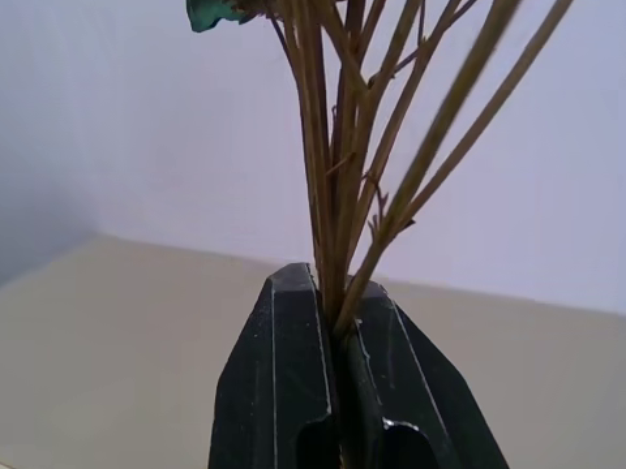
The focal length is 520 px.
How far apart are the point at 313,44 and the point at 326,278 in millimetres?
35

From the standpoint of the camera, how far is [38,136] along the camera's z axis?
83.2cm

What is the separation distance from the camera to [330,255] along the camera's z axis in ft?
0.255

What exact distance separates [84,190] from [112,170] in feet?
0.268

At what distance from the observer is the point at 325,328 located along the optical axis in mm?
71

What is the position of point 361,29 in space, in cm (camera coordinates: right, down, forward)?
(0.7, -3.0, 7.4)

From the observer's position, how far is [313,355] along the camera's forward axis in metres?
0.067

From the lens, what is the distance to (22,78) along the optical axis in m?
0.802

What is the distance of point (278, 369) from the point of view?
65 mm

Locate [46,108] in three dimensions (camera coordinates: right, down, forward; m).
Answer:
(-0.433, -0.205, 0.805)

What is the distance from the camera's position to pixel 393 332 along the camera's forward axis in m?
0.072

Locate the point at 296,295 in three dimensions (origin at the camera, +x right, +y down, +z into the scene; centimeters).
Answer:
(-0.2, 0.9, 7.7)

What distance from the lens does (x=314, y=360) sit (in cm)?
6.6

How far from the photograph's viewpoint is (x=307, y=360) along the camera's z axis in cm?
6.6
